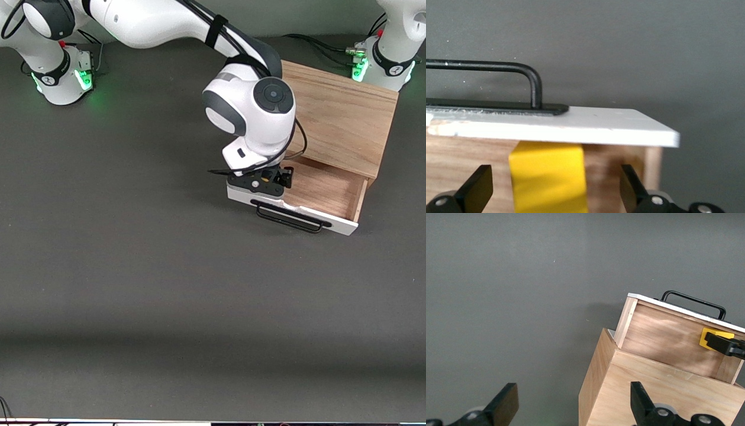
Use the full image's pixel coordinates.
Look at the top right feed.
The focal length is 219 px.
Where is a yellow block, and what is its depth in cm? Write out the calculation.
Pixel: (548, 180)
Endpoints: (512, 183), (585, 177)
Span in the image = √((585 − 512)² + (183 − 177)²) = 73 px
Physical span ≈ 4.9 cm
Depth = focal length × physical span ÷ span in the image = 219 × 4.9 ÷ 73 = 14.7 cm
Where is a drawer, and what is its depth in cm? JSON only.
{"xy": [553, 127], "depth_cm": 12.5}
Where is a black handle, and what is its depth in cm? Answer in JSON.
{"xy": [469, 66], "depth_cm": 14.9}
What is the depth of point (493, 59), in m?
0.293
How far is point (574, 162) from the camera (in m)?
0.142
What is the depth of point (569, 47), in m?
0.294
